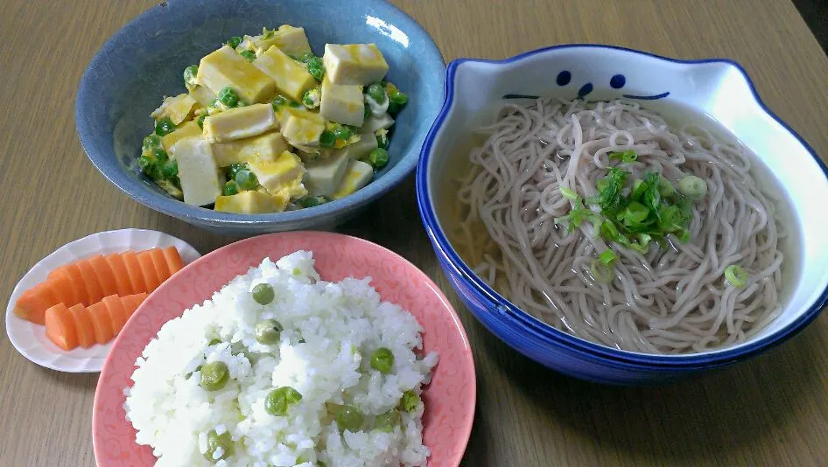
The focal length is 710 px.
I need to know which of the soba noodle and the tofu cube at pixel [235, 76] is farther from the camera. Answer in a sentence.
In this photo, of the soba noodle and the tofu cube at pixel [235, 76], the more distant one is the tofu cube.
Please estimate how far the small white plate at pixel [67, 254] lies from the tofu and pea dish at pixel [274, 124]. Measure in millimeters. Roughly is fine. Answer in a sentence.
A straight line from the small white plate at pixel [67, 254] to the tofu and pea dish at pixel [274, 124] would be 110 millimeters long.
depth from camera for the spot at pixel [733, 96]
Measure in millimeters. Roughly is fine. Answer in a sentence.
From where the picture was taken, the spot at pixel [733, 96] is about 311 millimeters away.
Estimate how far from the lens the small white plate is. Measure in millimeters. Roughly is fine. Answer in a sentence.
The z-distance from the camera to the small white plate is 322 millimeters.
what is distance of the spot at pixel [781, 209] to the camera
Measure in millimeters. Roughly is fine. Answer in a sentence.
Looking through the camera, the spot at pixel [781, 209] is about 301 millimeters away.
How far is the tofu and pea dish at pixel [274, 124] from me, looking through this camera in millimeters? Roughly is fine. Answer in a sentence.
The picture puts the tofu and pea dish at pixel [274, 124] at a depth of 333 millimeters.
